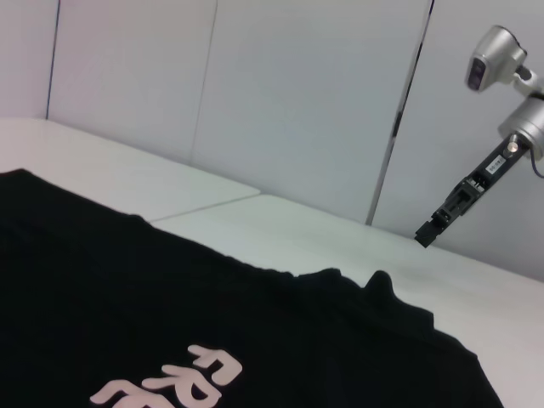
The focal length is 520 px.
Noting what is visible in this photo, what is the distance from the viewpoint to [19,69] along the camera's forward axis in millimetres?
1044

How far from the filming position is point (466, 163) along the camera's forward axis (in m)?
0.787

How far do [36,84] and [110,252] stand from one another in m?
0.728

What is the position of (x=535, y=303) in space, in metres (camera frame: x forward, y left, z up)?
(0.661, -0.340, -0.121)

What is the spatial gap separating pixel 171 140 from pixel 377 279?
0.587 m

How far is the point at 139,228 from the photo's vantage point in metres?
0.589

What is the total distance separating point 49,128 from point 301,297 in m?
0.763

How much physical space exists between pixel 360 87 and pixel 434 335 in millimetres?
476

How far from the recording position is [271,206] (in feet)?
2.764

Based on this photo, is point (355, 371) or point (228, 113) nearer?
point (355, 371)

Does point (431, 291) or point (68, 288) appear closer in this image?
point (68, 288)

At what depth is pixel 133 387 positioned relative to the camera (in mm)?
325

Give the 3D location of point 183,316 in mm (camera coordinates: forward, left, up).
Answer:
(421, 67, -88)

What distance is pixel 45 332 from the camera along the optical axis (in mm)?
361

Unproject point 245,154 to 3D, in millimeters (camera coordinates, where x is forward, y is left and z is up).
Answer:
(944, 39, 98)

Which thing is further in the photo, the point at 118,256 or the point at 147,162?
the point at 147,162

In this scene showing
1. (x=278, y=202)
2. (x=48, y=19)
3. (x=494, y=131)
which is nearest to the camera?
(x=494, y=131)

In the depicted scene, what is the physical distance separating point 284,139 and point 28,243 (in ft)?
1.677

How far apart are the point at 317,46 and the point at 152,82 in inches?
13.19

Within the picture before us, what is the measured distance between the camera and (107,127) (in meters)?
1.063

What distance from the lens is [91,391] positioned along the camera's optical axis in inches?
12.33

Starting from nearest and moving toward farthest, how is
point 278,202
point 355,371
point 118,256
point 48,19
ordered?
1. point 355,371
2. point 118,256
3. point 278,202
4. point 48,19

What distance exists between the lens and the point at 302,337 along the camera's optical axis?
1.400 feet
